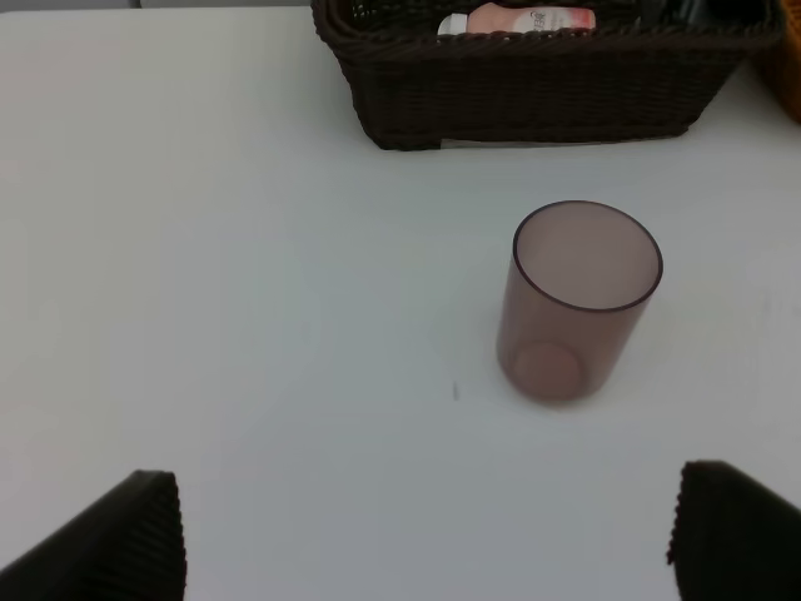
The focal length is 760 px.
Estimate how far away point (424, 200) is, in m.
0.503
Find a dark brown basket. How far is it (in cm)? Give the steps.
Position in the image: (618, 82)
Endpoints: (344, 75), (727, 75)
Apparent span = 727 - 344 = 383 px
True span: about 24.7 cm
Depth = focal length * true span / apparent span = 760 * 24.7 / 383 = 49.0 cm
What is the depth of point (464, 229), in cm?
48.8
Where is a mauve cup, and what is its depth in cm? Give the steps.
Position in the image: (585, 269)
Endpoints: (564, 399), (596, 202)
Apparent span = sqrt((596 - 564)^2 + (399 - 202)^2) = 200 px
True span: about 10.4 cm
Depth = focal length * true span / apparent span = 760 * 10.4 / 200 = 39.5 cm
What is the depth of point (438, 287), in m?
0.458
